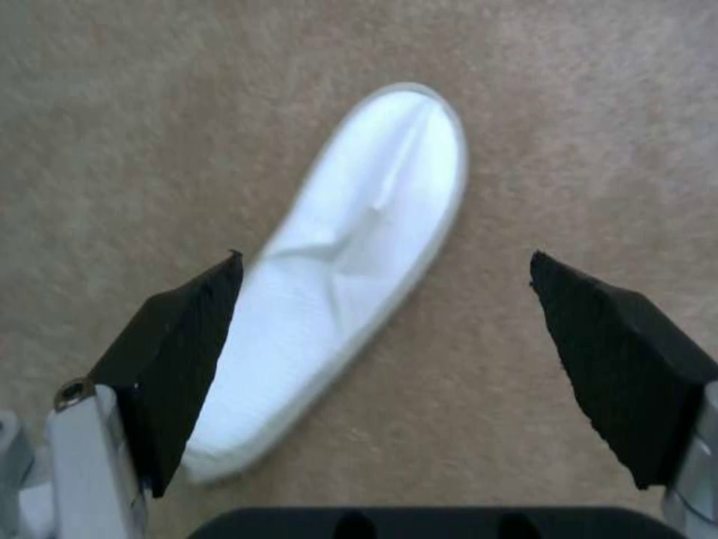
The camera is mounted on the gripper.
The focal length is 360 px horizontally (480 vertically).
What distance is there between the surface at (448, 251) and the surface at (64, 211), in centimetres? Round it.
Around 32cm.
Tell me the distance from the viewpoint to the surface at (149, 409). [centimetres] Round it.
Around 7cm.
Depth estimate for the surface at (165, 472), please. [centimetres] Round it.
Around 8cm.
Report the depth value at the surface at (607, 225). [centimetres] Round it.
Around 27cm.
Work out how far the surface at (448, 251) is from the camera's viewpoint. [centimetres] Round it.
Around 28cm.
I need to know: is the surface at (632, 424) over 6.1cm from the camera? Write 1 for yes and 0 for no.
1
